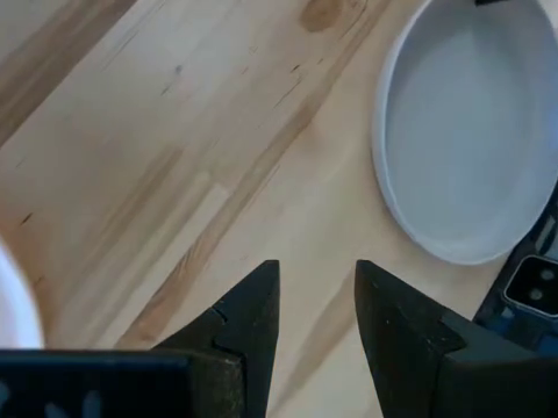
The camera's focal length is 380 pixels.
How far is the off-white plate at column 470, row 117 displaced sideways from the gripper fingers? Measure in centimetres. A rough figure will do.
To line the gripper up with the off-white plate at column 470, row 117, it needs to move 12 centimetres right.

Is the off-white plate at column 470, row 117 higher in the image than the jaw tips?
Yes.

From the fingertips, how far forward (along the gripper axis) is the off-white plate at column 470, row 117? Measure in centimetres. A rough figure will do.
Moving straight along its axis, the tool tip reaches the level of the off-white plate at column 470, row 117 after 18 centimetres.

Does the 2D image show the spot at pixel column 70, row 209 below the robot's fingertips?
No.

